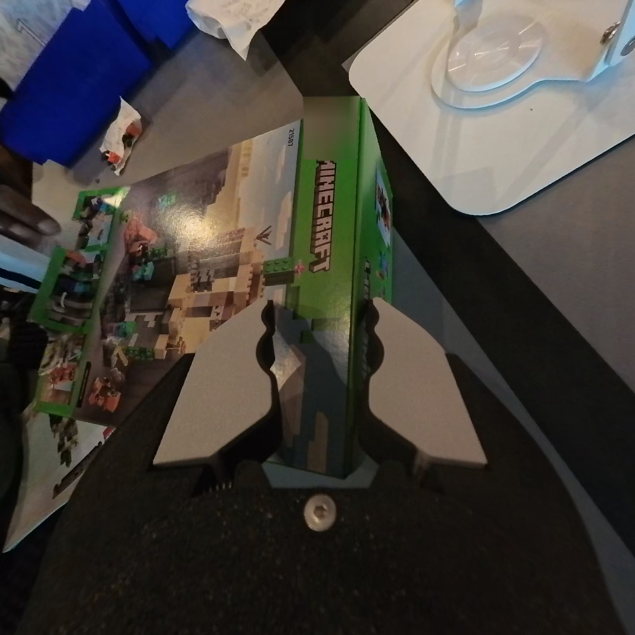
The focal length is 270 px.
> How far from the camera would you say pixel (544, 261) is? [inches] Format: JSON
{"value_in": 6.8}
> How far from the camera would you say pixel (394, 56) is? [inches] Format: JSON
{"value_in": 10.1}
> How far from the camera would you say pixel (162, 187) is? [inches] Format: JSON
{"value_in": 8.3}
